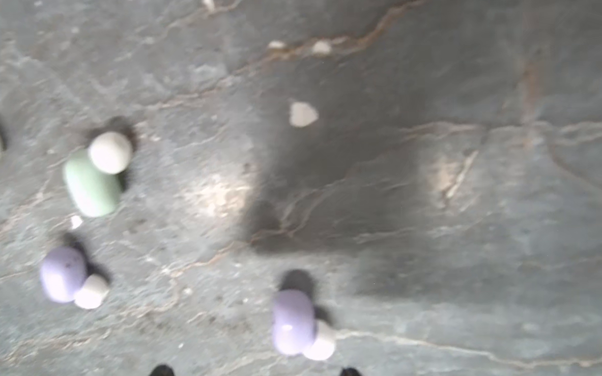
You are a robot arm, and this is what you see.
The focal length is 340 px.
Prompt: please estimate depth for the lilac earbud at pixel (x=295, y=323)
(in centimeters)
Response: 11.2

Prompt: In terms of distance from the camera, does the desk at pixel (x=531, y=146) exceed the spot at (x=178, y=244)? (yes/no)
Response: no

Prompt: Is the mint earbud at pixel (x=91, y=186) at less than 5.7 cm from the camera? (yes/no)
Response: no

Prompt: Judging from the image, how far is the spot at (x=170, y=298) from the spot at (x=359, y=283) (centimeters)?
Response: 7.5

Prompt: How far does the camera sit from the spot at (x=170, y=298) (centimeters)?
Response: 13.4

